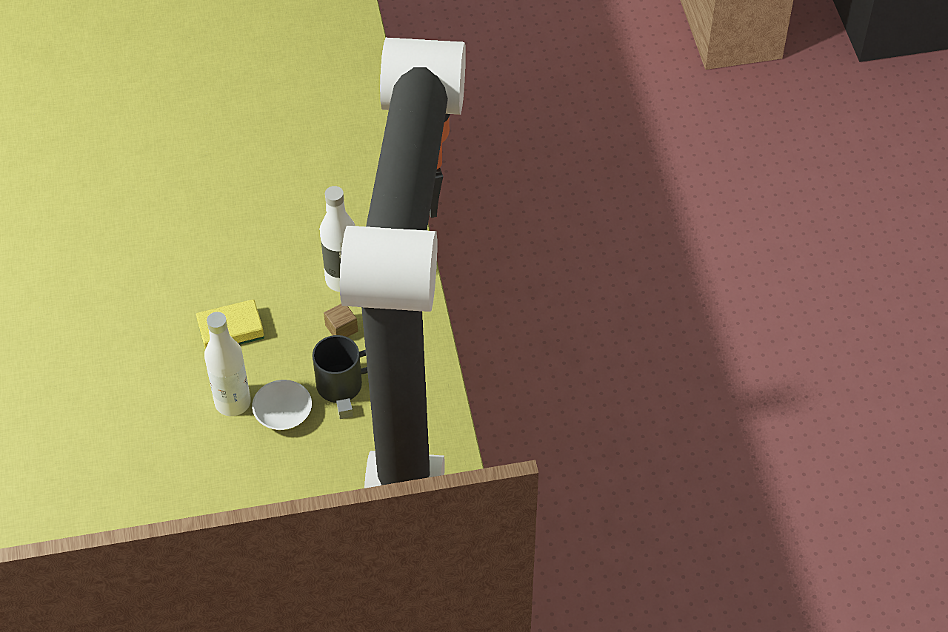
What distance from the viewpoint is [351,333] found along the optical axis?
312.0cm

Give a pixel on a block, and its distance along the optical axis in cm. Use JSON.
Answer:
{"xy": [344, 408], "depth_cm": 301.2}

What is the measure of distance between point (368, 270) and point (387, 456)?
446 millimetres

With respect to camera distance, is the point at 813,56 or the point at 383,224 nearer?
the point at 383,224

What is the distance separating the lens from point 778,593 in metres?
3.571

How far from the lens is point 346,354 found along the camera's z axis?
305.6cm

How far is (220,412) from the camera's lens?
3.033 meters

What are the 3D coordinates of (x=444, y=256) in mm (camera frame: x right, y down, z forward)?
(-66, -131, 4053)

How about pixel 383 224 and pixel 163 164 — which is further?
pixel 163 164

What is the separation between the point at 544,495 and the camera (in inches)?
145.64

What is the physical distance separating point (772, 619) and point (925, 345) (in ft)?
2.445

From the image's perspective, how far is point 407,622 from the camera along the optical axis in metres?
2.662

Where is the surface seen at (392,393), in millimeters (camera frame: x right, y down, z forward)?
(-110, 104, 2492)

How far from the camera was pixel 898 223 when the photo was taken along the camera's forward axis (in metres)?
4.104

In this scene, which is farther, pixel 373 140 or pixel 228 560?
pixel 373 140

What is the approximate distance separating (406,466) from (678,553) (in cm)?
111.6

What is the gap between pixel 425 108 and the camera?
8.216ft

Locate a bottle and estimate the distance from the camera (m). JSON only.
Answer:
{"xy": [226, 368], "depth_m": 2.920}

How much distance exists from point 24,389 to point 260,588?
0.769 metres
